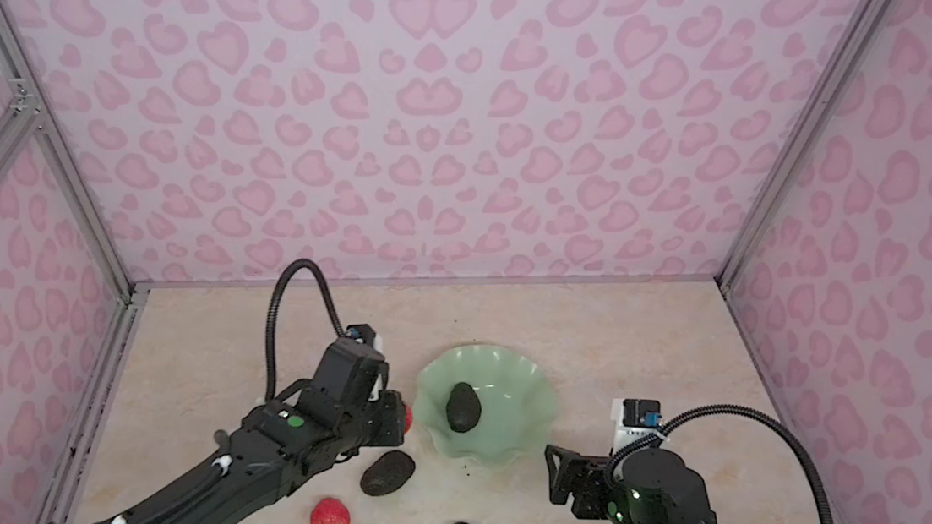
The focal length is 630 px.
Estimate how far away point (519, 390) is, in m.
1.032
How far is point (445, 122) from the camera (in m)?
1.019
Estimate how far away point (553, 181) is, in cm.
109.9
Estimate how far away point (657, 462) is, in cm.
60.4
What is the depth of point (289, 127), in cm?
102.1
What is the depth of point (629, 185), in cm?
111.0
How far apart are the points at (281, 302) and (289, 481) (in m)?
0.176
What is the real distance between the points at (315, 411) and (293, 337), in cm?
52.7
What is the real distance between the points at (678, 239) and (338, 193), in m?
0.646
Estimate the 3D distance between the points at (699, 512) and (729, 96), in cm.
71.0
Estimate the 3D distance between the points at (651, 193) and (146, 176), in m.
0.881
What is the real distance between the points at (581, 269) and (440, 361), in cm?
40.8
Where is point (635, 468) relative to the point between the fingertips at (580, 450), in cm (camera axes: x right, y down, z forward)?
-0.5, -1.7, -19.7
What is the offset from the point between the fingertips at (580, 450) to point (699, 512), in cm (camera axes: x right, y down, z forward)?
4.4, 1.8, -22.2
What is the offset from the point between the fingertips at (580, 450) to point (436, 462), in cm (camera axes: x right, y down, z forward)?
-17.0, 5.3, 18.5
